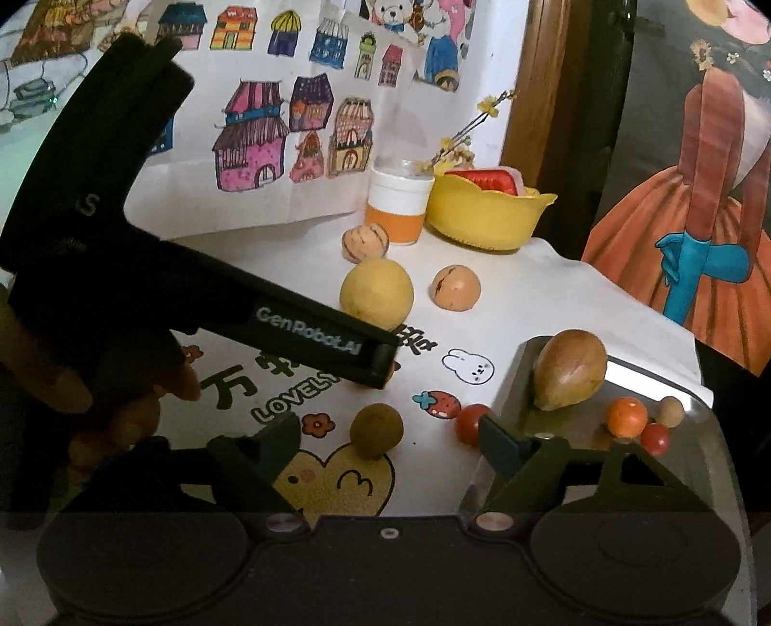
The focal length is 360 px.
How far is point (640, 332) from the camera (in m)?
0.381
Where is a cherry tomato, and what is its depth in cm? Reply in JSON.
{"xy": [467, 422], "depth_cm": 19.8}
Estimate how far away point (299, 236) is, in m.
0.409
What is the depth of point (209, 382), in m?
0.206
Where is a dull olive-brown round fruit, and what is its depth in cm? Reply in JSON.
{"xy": [378, 426], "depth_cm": 17.8}
